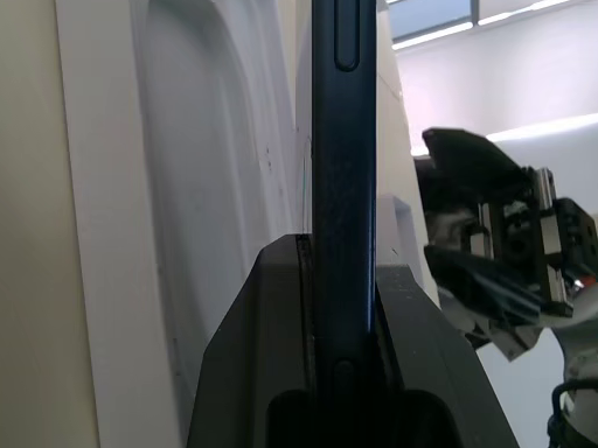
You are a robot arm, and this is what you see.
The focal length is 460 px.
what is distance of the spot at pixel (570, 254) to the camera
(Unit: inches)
8.8 inches.

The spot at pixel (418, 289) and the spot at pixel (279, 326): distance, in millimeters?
26 millimeters.

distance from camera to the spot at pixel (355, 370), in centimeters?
6.6 centimeters.

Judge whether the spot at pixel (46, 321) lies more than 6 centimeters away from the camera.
Yes.

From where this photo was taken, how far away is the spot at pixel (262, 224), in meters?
0.183 meters.

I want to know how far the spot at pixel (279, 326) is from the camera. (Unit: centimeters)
6.6 centimeters.

